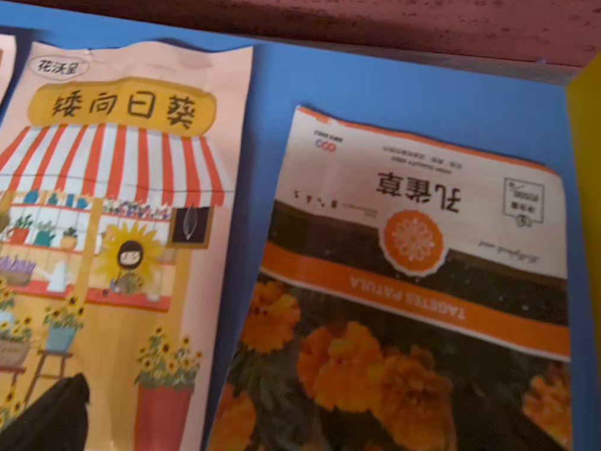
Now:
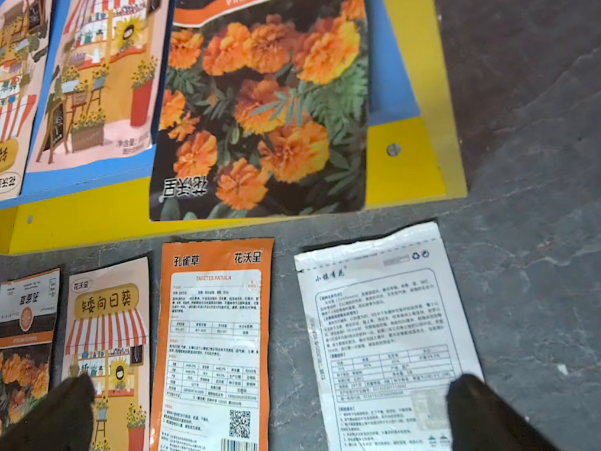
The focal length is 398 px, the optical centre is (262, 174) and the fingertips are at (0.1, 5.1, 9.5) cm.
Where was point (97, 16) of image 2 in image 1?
[71, 200]
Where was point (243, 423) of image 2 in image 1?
out of view
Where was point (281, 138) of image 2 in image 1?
out of view
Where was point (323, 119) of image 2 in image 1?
out of view
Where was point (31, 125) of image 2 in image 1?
out of view
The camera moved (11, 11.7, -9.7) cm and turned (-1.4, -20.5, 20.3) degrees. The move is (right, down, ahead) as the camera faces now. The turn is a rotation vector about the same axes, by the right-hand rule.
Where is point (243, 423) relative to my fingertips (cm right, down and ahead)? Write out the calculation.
Match in image 1: out of view, so can't triangulate
Depth ~ 29.3 cm
Right of the camera ~ -1.4 cm
Down from the camera ~ 17.1 cm
Offset = (right, down, depth) - fingertips = (-1.4, 17.1, 29.3) - (0.1, 5.1, 9.5) = (-1.5, 12.0, 19.8) cm
Between the fingers? no
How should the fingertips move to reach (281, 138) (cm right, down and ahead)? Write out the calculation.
Match in image 1: out of view, so can't triangulate
Depth ~ 17.0 cm
Right of the camera = (x - centre x) * depth / focal length = (281 - 262) * 17.0 / 398 = 0.8 cm
Down from the camera = (y - centre y) * depth / focal length = (138 - 174) * 17.0 / 398 = -1.5 cm
Offset = (right, down, depth) - fingertips = (0.8, -1.5, 17.0) - (0.1, 5.1, 9.5) = (0.7, -6.6, 7.5) cm
Between the fingers? no
